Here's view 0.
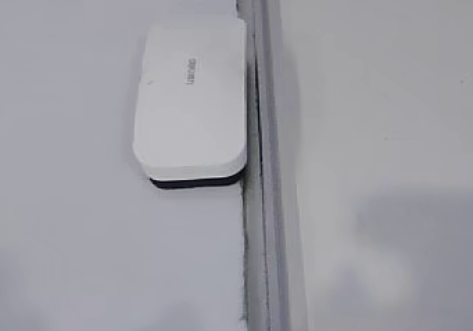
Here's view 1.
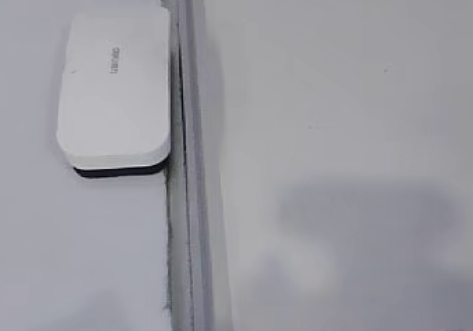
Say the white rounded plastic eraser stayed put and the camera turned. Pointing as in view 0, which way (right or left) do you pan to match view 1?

Right

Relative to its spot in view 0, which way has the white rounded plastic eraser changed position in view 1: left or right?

Left

